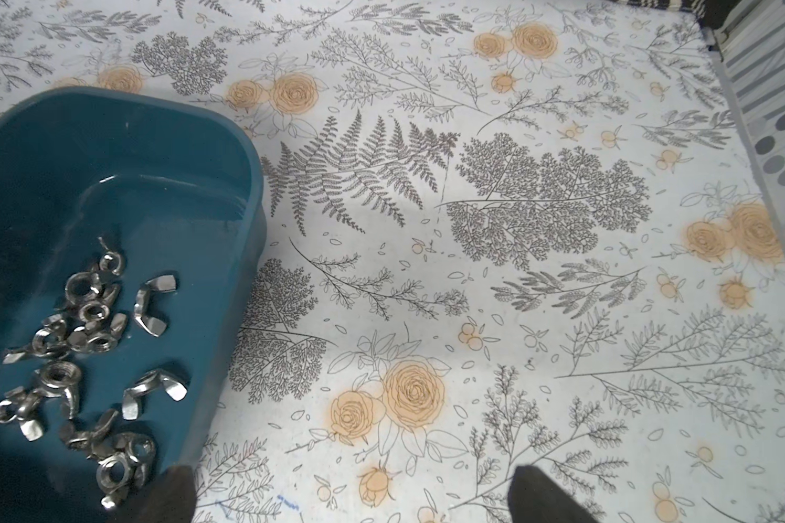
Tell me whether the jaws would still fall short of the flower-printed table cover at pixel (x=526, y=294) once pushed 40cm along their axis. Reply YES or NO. NO
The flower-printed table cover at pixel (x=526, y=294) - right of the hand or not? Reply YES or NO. YES
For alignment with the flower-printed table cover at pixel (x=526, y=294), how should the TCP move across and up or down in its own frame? right: 11.8cm / down: 2.6cm
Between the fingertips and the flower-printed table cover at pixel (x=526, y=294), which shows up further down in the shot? the fingertips
